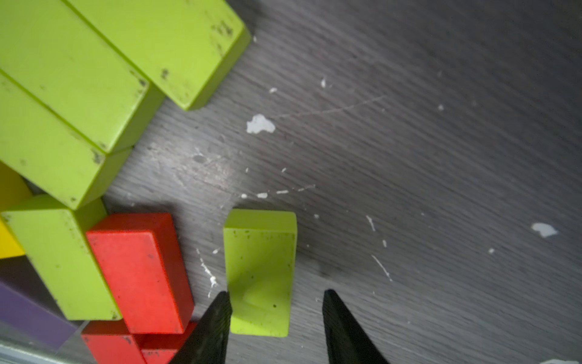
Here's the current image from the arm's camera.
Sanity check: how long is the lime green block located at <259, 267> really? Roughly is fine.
Roughly 6 cm at its longest.
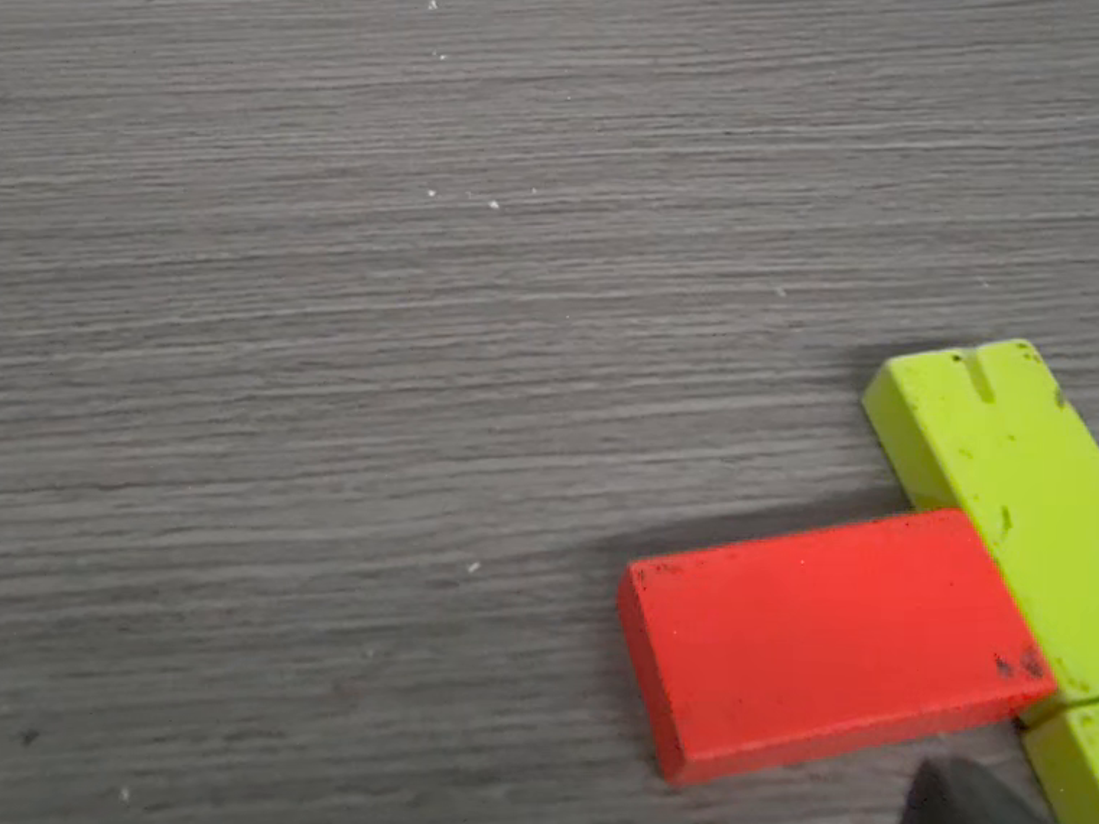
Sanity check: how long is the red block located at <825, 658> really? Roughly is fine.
Roughly 7 cm at its longest.
